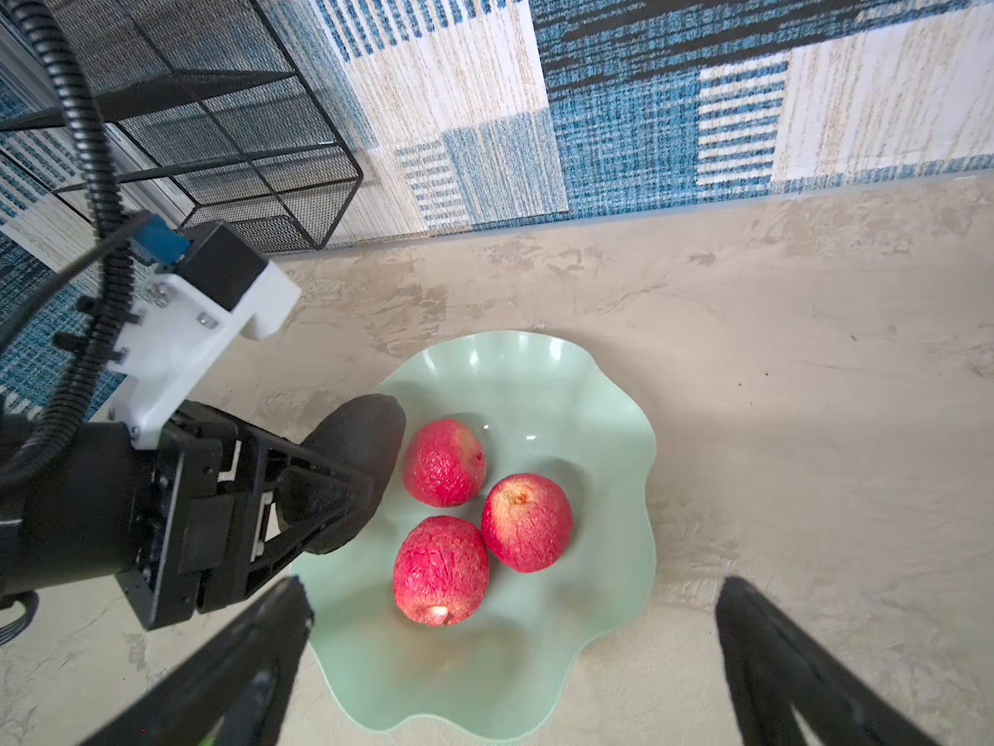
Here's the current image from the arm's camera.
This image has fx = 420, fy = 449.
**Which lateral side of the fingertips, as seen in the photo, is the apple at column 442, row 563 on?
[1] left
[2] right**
1

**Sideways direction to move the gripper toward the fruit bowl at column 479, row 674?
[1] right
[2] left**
2

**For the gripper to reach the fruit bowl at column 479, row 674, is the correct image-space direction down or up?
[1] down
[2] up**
1

